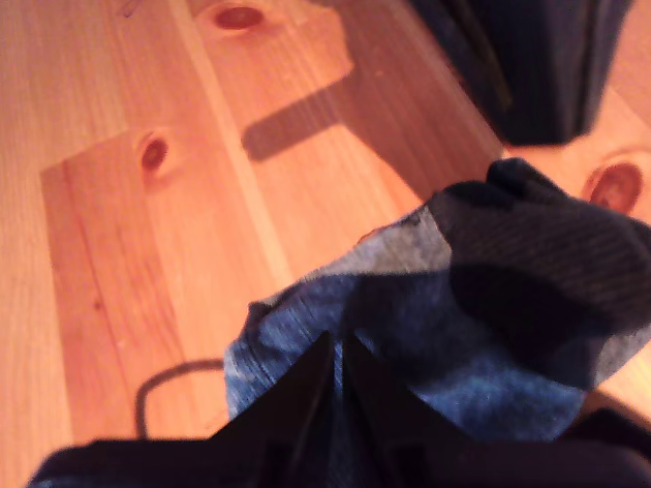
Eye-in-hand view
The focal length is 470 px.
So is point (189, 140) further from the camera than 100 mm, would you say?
Yep.

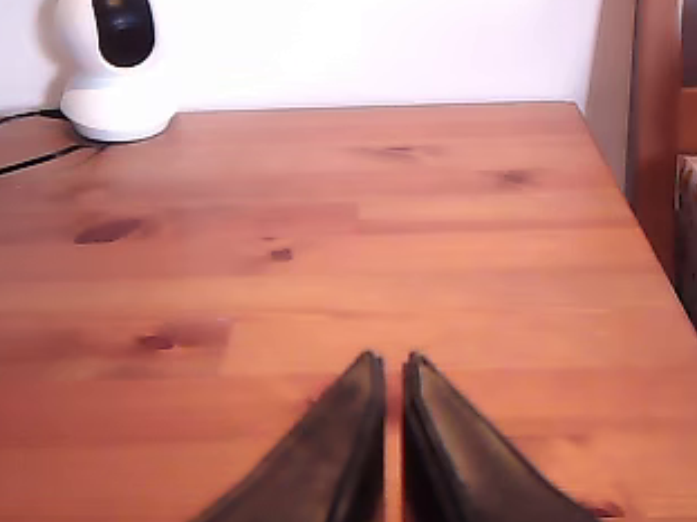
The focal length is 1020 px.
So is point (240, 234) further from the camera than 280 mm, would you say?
Yep.

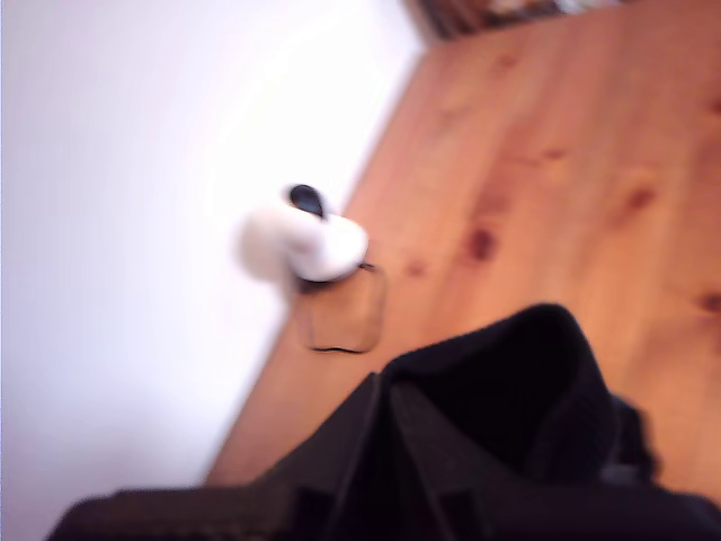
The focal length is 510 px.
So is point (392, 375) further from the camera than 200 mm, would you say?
Nope.

